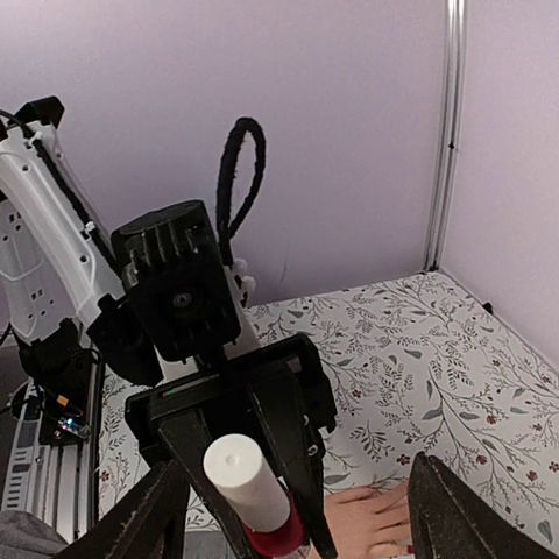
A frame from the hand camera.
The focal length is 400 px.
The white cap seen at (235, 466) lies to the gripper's left.
